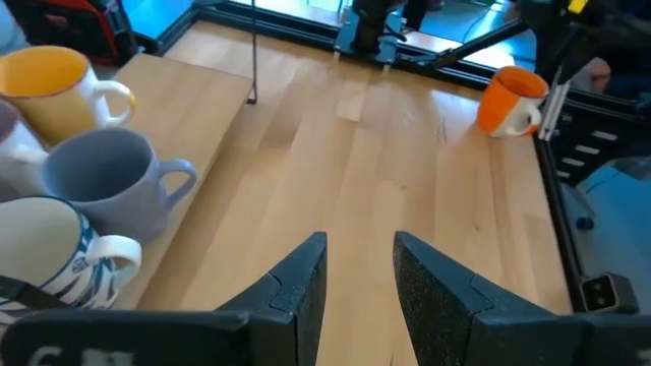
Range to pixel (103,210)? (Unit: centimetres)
It's 26.8 centimetres away.
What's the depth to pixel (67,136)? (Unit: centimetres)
It's 35.4 centimetres away.
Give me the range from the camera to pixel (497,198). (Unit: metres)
The camera is 0.518 metres from pixel (497,198).
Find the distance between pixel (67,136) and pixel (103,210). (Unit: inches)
Around 5.9 inches, point to point.
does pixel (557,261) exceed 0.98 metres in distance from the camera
no
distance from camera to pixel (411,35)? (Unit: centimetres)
It's roughly 76.5 centimetres from the lens.
